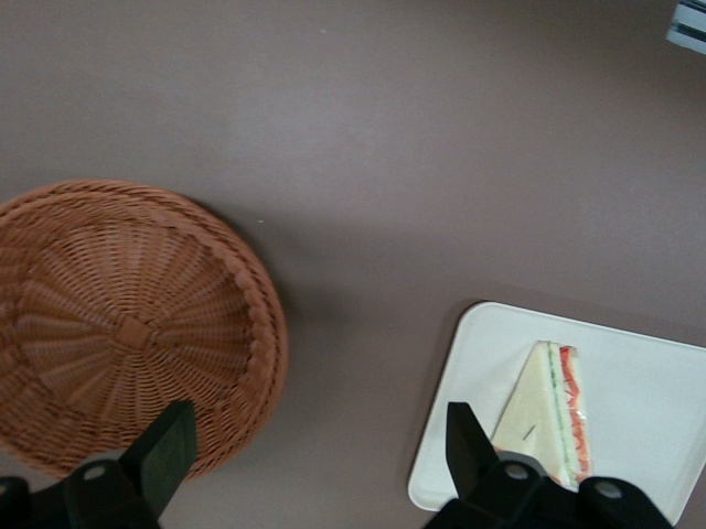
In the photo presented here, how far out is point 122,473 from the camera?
107 mm

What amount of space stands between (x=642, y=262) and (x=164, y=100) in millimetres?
522

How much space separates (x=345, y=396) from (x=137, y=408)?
0.21 m

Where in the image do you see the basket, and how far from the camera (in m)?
(122, 331), 0.416 m

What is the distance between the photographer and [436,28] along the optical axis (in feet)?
1.30

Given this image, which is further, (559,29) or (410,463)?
(410,463)

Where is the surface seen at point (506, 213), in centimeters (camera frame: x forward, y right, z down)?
(44.5, 15.7, -5.9)

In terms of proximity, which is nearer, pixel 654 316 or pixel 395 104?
pixel 395 104

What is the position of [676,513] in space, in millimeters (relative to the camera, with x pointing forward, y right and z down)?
(568, 425, 323)

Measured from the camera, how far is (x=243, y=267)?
0.37 meters

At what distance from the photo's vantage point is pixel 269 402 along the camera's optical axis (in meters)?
0.40

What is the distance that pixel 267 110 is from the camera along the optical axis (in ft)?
1.30

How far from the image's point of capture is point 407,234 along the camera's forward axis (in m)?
0.44

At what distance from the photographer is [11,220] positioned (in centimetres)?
34.4

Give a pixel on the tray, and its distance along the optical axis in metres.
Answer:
[640,375], 0.509 metres

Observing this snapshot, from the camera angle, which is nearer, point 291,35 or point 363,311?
point 291,35

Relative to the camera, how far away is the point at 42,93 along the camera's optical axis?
371 millimetres

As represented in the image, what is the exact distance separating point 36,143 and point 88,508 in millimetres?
402

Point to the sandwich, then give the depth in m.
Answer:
(545, 412), 0.438 m

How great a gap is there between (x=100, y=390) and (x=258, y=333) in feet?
0.57
